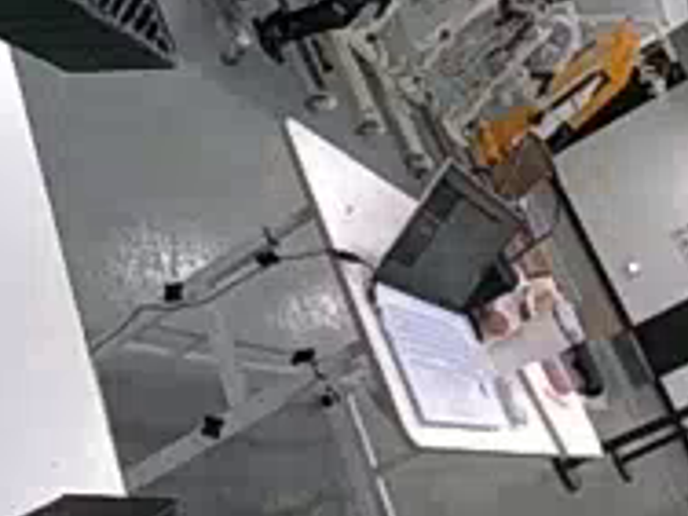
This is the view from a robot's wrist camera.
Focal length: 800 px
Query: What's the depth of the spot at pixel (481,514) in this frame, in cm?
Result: Its depth is about 313.8 cm.
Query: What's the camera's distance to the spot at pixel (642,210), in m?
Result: Estimated at 7.764 m.
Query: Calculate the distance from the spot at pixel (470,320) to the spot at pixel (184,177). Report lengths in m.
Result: About 1.246 m apart.
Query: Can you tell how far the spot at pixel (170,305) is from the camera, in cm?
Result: Depth: 151.5 cm.
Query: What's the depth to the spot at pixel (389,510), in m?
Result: Roughly 2.319 m.
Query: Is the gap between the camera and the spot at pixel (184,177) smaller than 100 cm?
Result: no
